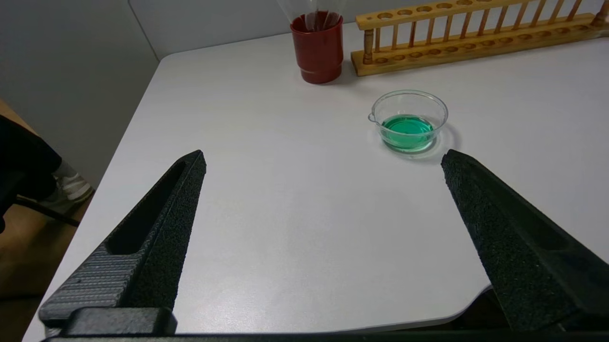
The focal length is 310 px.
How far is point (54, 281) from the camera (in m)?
0.322
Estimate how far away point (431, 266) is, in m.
0.278
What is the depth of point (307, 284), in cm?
28.4
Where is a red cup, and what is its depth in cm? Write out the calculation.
Position in the image: (318, 45)
Opposite edges: (295, 49), (342, 49)
Apparent span = 342 − 295 = 47 px
True span ≈ 7.3 cm
Depth = focal length × true span / apparent span = 310 × 7.3 / 47 = 48.1 cm
